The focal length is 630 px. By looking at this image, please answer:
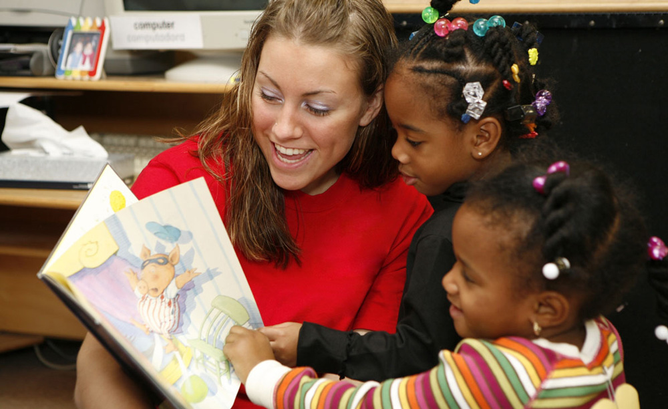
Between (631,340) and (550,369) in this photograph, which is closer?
(550,369)

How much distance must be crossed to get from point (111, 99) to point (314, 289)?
1.38 metres

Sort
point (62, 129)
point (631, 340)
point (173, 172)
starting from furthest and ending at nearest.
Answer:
point (62, 129) → point (631, 340) → point (173, 172)

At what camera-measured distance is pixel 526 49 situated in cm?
110

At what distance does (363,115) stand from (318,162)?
13 centimetres

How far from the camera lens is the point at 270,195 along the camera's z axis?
3.83ft

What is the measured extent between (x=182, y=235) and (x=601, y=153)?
3.40 feet

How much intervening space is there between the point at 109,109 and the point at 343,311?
1412 mm

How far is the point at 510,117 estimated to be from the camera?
103cm

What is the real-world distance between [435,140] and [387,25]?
0.28 metres

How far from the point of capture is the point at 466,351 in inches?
31.4

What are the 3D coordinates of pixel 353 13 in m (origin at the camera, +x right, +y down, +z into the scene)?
(0.03, -0.34, 1.12)

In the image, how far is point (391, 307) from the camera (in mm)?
1205

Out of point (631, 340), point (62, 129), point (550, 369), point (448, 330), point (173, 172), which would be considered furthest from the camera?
point (62, 129)

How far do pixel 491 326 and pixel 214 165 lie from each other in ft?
1.96

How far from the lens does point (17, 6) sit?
1918 millimetres

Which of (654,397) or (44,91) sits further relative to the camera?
(44,91)

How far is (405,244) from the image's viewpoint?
124cm

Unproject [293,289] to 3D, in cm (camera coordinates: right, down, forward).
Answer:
(-7, 15, 115)

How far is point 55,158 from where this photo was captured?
1756mm

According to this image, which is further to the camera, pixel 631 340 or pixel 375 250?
pixel 631 340

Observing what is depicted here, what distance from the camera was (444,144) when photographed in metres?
1.06

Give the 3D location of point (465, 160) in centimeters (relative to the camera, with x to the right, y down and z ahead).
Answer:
(22, -7, 106)
